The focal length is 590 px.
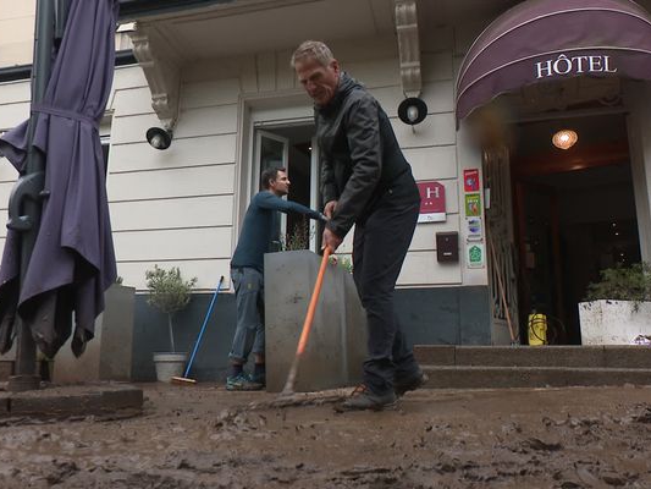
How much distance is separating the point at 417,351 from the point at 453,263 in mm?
1491

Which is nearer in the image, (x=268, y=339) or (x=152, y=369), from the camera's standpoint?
(x=268, y=339)

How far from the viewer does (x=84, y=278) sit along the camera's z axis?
11.1ft

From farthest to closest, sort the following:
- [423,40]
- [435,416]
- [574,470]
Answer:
[423,40], [435,416], [574,470]

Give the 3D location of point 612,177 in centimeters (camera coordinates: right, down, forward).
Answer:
(518, -120, 1087)

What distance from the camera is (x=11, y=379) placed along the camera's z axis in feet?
10.5

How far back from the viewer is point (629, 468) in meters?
1.92

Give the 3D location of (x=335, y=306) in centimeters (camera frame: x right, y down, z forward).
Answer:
(7, 47, 457)

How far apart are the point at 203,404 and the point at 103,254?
3.85 feet

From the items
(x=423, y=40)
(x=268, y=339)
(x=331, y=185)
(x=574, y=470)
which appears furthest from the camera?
(x=423, y=40)

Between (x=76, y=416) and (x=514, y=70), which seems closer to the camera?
(x=76, y=416)

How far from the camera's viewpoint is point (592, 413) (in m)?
2.77

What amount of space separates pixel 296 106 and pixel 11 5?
4.82m

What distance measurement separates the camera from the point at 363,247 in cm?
321

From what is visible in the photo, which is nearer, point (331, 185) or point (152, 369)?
point (331, 185)

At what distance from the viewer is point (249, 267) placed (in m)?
5.31

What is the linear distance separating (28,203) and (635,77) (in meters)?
4.91

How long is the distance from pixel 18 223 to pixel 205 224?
375cm

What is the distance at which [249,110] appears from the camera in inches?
295

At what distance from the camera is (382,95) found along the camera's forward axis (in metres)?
6.84

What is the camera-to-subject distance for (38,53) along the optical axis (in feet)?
11.8

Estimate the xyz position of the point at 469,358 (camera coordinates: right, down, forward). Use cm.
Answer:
(120, 95, 497)

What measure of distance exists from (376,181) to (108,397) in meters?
1.83
